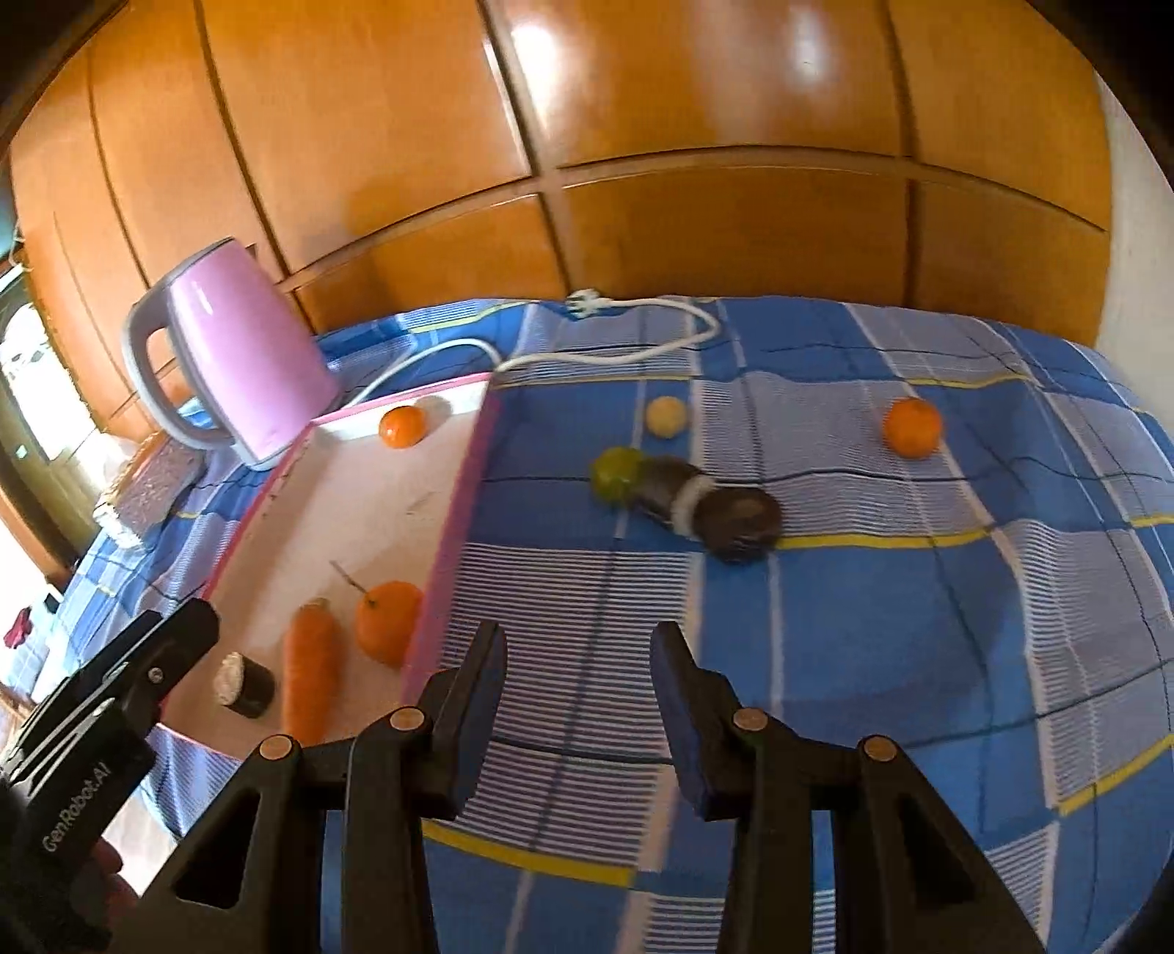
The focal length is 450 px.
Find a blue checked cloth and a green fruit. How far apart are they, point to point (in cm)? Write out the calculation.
Blue checked cloth: pixel (960, 568), depth ≈ 16.1 cm
Green fruit: pixel (617, 468), depth ≈ 23.5 cm
Offset in the image plane ≈ 17.6 cm
Depth offset = 23.5 − 16.1 = 7.4 cm
Straight-line distance = √(offset in the image plane² + depth offset²) = √(17.6² + 7.4²) = 19.1 cm
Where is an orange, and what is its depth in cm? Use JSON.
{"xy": [910, 422], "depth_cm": 20.6}
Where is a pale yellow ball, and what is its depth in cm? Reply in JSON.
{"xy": [666, 415], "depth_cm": 27.6}
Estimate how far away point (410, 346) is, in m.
0.499
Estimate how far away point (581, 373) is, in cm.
35.2
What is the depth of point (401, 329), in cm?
49.4
